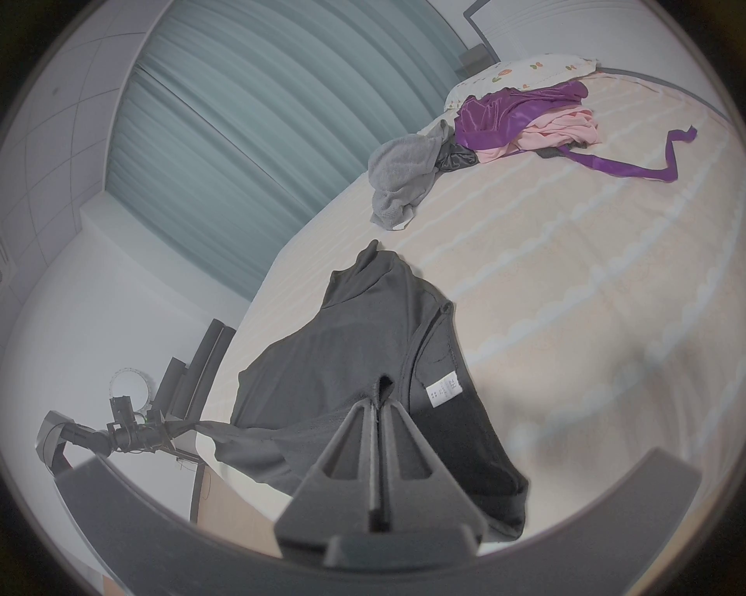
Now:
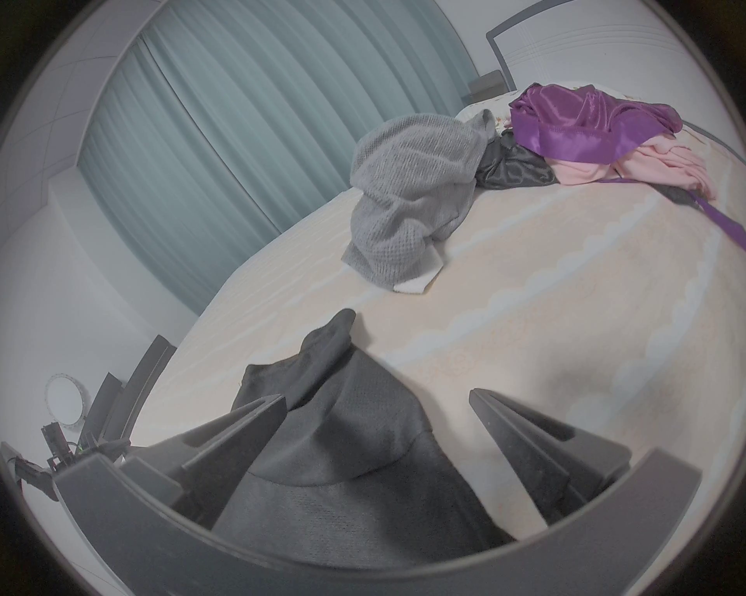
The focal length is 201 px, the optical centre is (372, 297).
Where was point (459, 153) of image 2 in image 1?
[422, 158]
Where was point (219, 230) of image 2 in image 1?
[259, 220]
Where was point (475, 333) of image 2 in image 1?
[417, 236]
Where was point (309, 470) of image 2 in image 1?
[365, 283]
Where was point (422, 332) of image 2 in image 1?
[402, 240]
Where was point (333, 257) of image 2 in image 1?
[365, 222]
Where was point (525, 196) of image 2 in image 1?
[458, 175]
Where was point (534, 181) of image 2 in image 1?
[466, 164]
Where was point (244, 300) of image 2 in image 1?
[305, 261]
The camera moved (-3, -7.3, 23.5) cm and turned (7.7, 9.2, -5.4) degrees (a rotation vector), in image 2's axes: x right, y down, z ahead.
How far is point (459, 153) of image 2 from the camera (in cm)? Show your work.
Match in image 1: (422, 158)
Lens distortion: too large to triangulate
Estimated depth ≈ 18.9 cm
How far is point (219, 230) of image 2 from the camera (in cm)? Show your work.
Match in image 1: (259, 220)
Lens distortion: too large to triangulate
Estimated depth ≈ 132.5 cm
